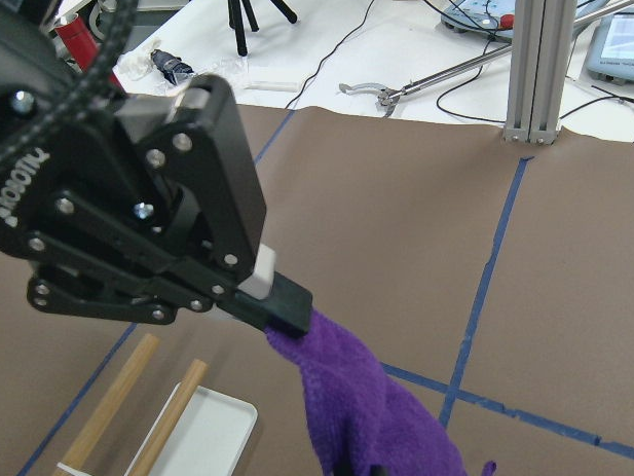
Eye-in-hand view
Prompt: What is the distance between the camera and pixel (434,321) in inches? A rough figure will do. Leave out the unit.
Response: 21

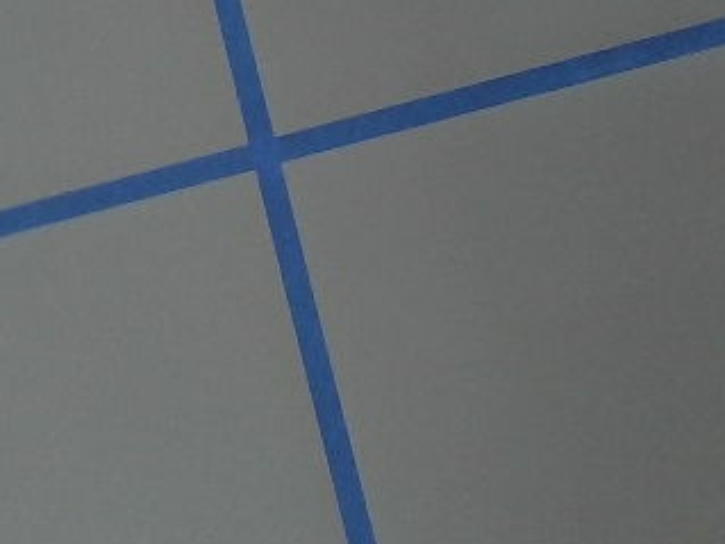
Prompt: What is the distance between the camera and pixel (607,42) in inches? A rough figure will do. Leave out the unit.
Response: 15

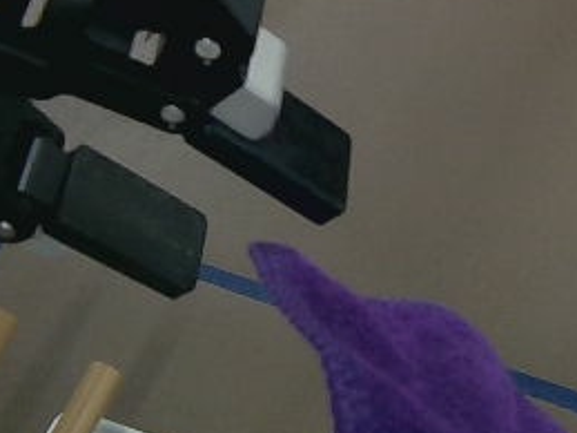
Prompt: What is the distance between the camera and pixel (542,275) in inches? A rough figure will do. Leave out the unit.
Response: 21

